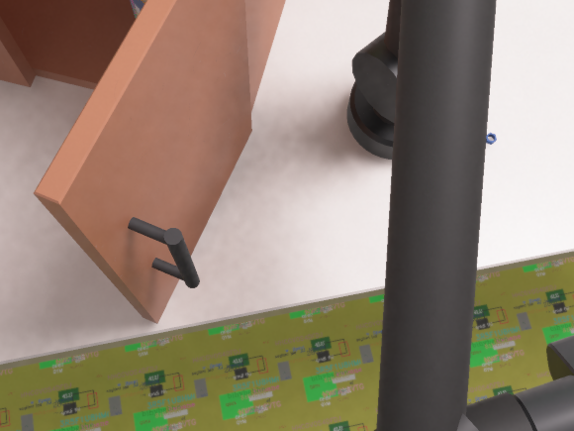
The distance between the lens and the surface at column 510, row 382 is 1460 mm.
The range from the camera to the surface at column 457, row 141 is 383 mm.
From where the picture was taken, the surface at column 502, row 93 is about 690 mm away.
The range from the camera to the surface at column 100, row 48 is 679 mm.
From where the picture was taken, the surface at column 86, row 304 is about 611 mm away.
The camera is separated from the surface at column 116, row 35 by 685 mm.
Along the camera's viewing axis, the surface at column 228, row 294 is 616 mm out.
